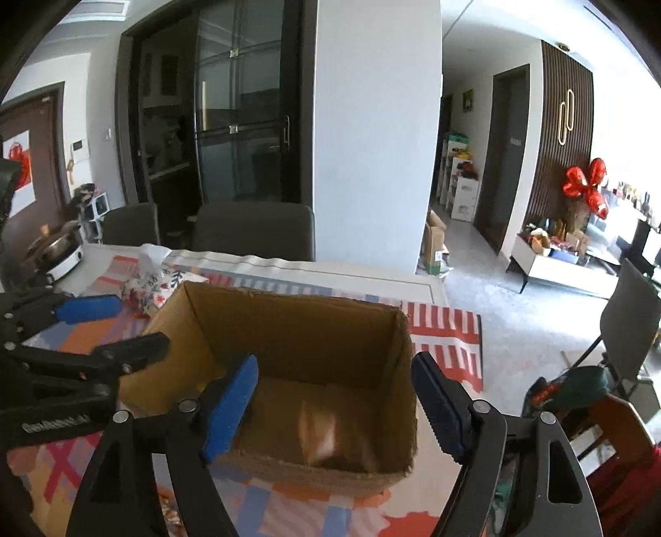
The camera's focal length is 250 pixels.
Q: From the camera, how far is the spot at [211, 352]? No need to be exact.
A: I'd estimate 306 mm.
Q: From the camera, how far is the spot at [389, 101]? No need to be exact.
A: I'd estimate 940 mm.
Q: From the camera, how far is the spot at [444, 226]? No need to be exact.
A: I'd estimate 1292 mm.
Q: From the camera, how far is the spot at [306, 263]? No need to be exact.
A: I'd estimate 587 mm.
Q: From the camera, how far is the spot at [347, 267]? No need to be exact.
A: I'd estimate 578 mm.
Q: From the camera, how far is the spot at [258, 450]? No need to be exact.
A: I'd estimate 235 mm.
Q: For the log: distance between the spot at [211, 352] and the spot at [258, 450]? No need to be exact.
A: approx 143 mm
